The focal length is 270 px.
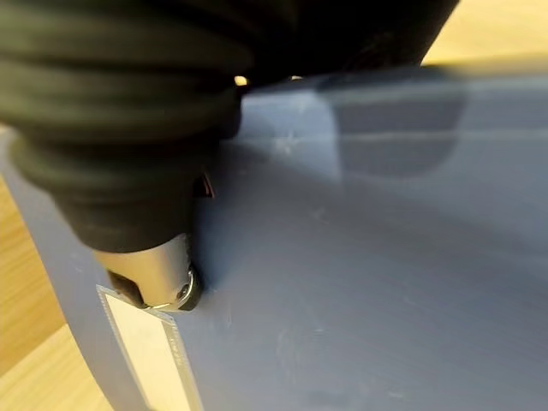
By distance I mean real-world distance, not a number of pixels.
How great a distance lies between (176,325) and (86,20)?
0.118 meters

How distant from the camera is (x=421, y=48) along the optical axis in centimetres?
7.8

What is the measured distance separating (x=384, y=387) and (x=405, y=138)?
7.9cm

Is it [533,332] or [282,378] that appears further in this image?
[282,378]

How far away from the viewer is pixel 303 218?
7.8 centimetres

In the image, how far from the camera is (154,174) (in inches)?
2.69

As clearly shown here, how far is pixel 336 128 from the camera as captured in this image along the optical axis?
2.61 inches

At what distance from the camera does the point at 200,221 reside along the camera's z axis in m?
0.094

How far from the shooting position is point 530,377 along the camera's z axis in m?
0.064

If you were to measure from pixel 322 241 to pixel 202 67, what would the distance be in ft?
0.177

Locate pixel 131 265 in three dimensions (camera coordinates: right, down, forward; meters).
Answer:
(-0.042, 0.015, 0.088)

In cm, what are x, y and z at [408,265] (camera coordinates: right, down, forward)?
(3.9, 1.2, 7.0)

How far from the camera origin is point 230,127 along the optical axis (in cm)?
7.5

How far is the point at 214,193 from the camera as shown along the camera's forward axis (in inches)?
3.41

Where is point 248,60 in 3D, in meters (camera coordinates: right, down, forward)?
(-0.003, -0.040, 0.068)

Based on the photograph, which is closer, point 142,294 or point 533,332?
point 533,332

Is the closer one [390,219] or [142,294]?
[390,219]

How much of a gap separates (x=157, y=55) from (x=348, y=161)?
4.8 centimetres

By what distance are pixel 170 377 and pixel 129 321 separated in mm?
39

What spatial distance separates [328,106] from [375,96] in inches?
0.42

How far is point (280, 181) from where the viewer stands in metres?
0.076
